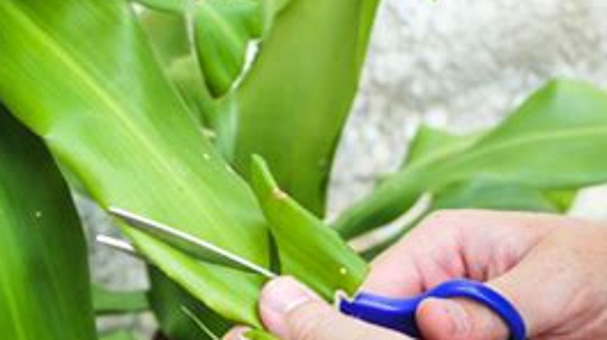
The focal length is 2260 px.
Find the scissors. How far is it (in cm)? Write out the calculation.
Location: (346, 304)
Edge pixels: (102, 235), (525, 331)
Size in the image = √((525 - 102)² + (331 - 235)²) = 434 px
True size ≈ 18.8 cm
Depth = focal length × true size / size in the image = 2260 × 18.8 / 434 = 97.9 cm
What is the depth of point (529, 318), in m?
1.020
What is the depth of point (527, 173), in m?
1.317
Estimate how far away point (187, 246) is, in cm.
97.1
